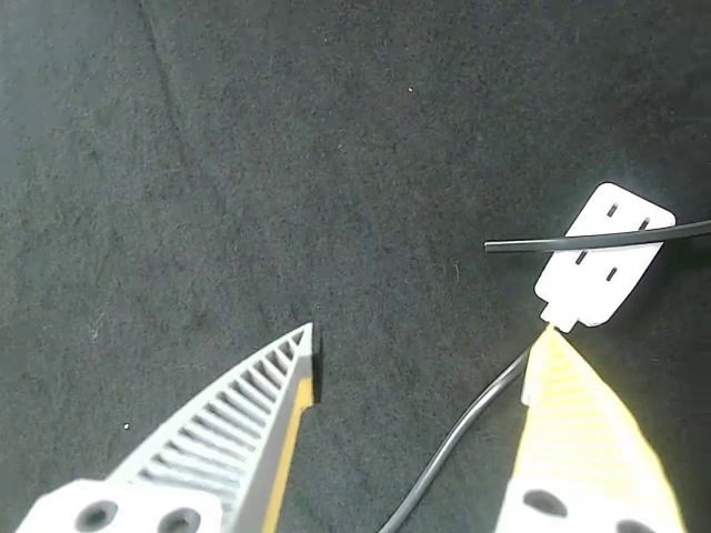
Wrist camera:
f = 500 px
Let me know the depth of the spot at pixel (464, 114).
239 millimetres

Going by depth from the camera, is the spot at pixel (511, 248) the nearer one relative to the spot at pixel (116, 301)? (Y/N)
Y

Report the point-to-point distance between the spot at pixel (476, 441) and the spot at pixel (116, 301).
197 millimetres

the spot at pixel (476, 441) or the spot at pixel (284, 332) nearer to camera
the spot at pixel (476, 441)

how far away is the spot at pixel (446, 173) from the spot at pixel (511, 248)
46 millimetres

